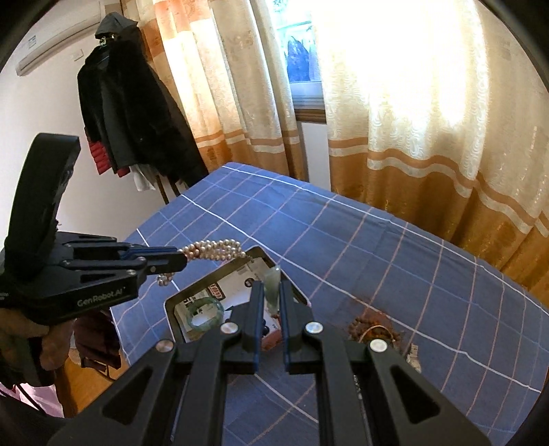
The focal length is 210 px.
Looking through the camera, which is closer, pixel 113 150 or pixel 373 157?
pixel 373 157

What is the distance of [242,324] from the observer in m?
0.079

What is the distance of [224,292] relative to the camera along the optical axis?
1.176 ft

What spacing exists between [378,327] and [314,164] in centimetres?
86.2

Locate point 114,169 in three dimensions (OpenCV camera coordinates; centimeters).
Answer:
(-82.4, -34.3, 86.6)

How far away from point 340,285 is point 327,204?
0.652 ft

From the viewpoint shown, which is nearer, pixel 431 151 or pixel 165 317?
pixel 165 317

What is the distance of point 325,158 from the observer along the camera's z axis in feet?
2.909

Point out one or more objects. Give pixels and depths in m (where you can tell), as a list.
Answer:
- dark coat (130, 113): 0.733 m
- green bangle (205, 312)
- pale green jade pendant (272, 283)
- tin (170, 302): 0.324 m

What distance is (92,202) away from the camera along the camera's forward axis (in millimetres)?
1084

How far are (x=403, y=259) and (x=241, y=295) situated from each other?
29.6 centimetres

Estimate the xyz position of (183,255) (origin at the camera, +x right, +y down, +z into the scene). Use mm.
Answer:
(-77, 19, 181)

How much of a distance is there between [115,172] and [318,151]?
3.438 feet

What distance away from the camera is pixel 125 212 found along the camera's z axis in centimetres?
131.4

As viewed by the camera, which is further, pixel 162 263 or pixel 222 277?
pixel 222 277

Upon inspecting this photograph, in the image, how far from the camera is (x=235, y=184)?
0.602m

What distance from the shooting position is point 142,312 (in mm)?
354

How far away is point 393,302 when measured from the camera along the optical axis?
0.275 meters
